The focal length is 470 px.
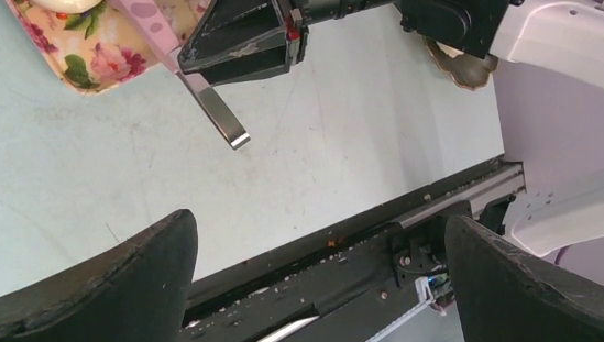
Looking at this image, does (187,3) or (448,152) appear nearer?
(187,3)

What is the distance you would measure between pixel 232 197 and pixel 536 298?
40.2 cm

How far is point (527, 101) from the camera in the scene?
0.840 meters

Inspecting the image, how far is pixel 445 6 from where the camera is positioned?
0.338 meters

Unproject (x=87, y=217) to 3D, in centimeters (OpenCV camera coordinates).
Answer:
(-17.0, 3.7, 38.3)

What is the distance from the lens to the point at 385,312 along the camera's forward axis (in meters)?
0.600

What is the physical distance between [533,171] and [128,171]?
2.424 ft

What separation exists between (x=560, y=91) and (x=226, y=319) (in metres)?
0.679

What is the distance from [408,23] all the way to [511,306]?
309mm

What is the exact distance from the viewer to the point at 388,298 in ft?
1.989

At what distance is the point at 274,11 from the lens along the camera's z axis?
0.342 meters

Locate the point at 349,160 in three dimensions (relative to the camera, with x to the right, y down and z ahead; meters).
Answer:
(0.058, -0.013, 0.578)

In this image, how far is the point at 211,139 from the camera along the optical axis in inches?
18.04

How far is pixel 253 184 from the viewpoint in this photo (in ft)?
1.599

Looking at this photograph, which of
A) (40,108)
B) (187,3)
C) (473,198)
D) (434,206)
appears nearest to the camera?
(40,108)

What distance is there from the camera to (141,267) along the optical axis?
108 millimetres

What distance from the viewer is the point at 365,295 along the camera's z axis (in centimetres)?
57.8

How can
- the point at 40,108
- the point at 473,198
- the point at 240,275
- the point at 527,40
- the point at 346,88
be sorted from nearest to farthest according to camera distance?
the point at 527,40 → the point at 40,108 → the point at 240,275 → the point at 346,88 → the point at 473,198

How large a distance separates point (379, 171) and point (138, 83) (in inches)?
12.72

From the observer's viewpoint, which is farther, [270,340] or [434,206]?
[434,206]

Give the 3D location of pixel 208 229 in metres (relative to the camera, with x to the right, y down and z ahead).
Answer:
(-0.088, 0.055, 0.452)

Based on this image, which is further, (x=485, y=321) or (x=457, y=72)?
(x=457, y=72)
